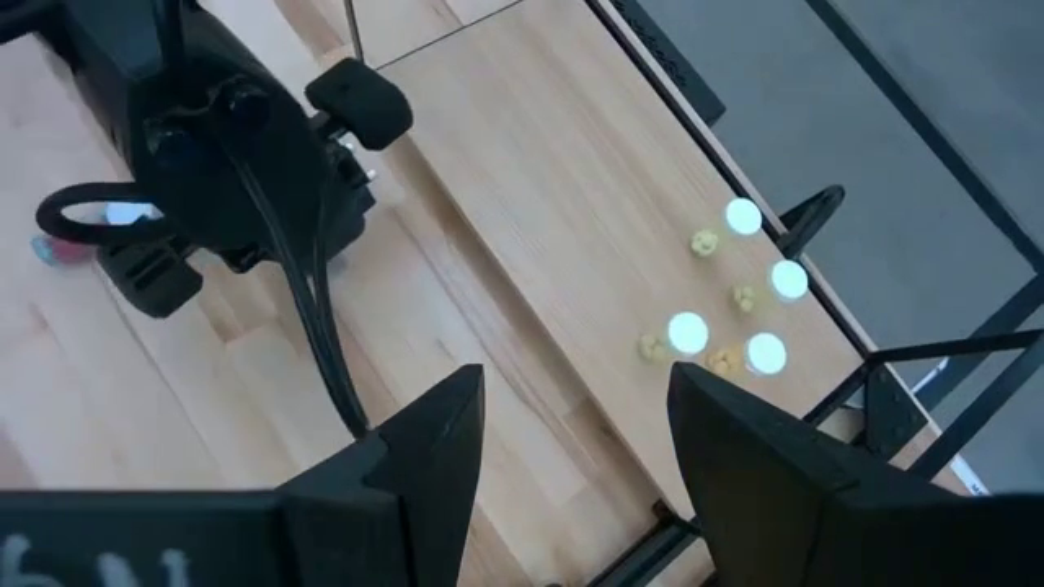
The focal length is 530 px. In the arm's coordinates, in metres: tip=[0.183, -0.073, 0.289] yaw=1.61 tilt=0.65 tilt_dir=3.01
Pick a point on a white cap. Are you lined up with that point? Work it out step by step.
White cap: at (687, 326)
Spot straight below the gripper: (489, 432)
Gap right in the picture ≈ 0.115 m
Gap up in the picture ≈ 0.062 m
Picture right, in the arm's axes = (cos(yaw), sin(yaw)) = (cos(1.61), sin(1.61)) = (-0.039, 0.999)
Picture up, in the arm's axes = (-sin(yaw), cos(yaw)) = (-0.999, -0.039)
Move = gap right * picture right + gap up * picture up = 0.115 * (-0.039, 0.999) + 0.062 * (-0.999, -0.039) = (-0.066, 0.112) m
New position = tip + move = (0.183, -0.073) + (-0.066, 0.112) = (0.117, 0.039) m
Distance to move = sqrt((-0.066)^2 + 0.112^2) = 0.130 m
Lined up (within 0.02 m)? 0.130 >= 0.02, so no
